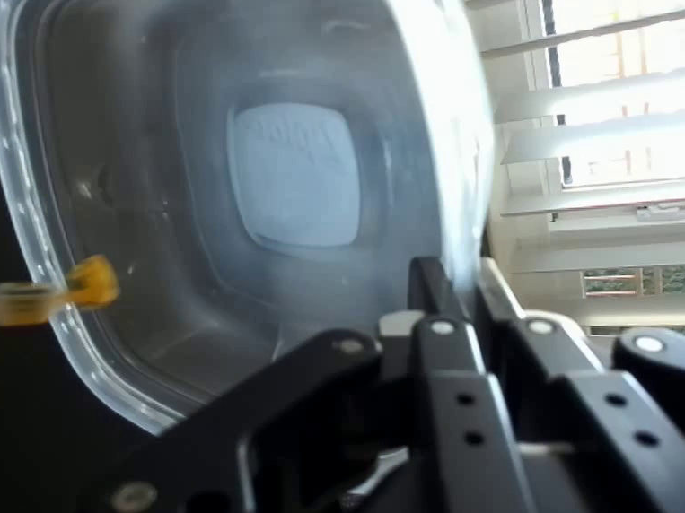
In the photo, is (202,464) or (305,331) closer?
(202,464)

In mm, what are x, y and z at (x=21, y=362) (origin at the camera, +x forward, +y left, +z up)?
(400, 195, -65)

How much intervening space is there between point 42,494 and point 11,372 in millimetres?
79

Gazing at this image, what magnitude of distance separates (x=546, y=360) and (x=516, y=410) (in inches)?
0.76

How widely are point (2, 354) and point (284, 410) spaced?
347mm

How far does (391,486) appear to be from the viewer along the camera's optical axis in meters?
0.09

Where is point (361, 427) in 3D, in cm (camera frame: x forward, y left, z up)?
(12.3, -0.3, -3.2)

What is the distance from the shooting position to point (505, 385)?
13.5cm

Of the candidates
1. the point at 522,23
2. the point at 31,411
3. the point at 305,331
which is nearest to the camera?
the point at 305,331

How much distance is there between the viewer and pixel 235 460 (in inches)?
3.62

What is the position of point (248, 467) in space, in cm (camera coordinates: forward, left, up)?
(9.4, 1.3, -3.0)

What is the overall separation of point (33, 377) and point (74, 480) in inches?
2.96

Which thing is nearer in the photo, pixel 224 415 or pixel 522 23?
pixel 224 415

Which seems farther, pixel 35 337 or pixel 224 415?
pixel 35 337

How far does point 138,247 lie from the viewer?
26.4 cm

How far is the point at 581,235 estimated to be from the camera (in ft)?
2.92

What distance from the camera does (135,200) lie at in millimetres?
257

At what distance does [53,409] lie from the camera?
0.42 metres

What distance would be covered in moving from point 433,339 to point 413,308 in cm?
2.9

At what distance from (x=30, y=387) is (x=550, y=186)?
67.3 cm

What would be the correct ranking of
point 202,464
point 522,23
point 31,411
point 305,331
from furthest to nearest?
point 522,23 → point 31,411 → point 305,331 → point 202,464

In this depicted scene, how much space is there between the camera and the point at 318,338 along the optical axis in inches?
4.80

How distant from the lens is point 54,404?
0.42m
